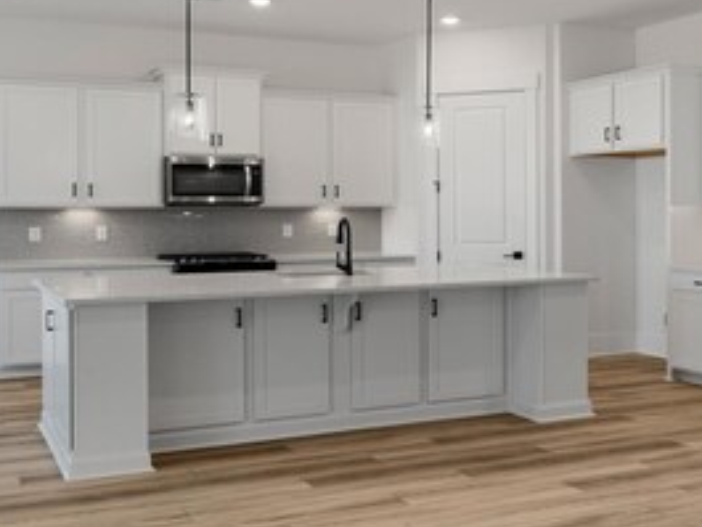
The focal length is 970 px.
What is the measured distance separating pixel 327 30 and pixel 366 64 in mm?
793

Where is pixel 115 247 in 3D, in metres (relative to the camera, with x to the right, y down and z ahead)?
(-1.90, -0.13, 7.80)

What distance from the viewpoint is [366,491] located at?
4.28m

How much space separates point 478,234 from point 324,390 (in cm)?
318

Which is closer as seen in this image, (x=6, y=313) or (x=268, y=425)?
(x=268, y=425)

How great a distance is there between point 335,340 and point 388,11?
312 centimetres

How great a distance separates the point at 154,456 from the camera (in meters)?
4.84

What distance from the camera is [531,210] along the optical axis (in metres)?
7.86

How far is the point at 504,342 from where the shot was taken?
5762 mm

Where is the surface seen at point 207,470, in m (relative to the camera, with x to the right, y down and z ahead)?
(-0.67, 0.97, 4.60)

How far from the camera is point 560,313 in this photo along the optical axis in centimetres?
562

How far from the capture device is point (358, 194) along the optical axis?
835 cm

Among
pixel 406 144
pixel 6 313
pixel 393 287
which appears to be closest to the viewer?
pixel 393 287

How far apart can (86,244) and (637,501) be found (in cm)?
504

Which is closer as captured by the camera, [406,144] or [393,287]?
[393,287]

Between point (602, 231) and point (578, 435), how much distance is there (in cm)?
302

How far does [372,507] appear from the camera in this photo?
13.3ft

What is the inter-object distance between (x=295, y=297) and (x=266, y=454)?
2.68ft

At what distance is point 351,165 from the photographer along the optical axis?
829 centimetres

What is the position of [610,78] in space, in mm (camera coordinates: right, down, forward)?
(1993, -1426, 7366)

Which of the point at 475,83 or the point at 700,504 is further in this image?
the point at 475,83

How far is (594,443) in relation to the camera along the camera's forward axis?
511 cm

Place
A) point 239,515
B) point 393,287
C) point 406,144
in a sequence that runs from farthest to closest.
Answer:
point 406,144 > point 393,287 > point 239,515
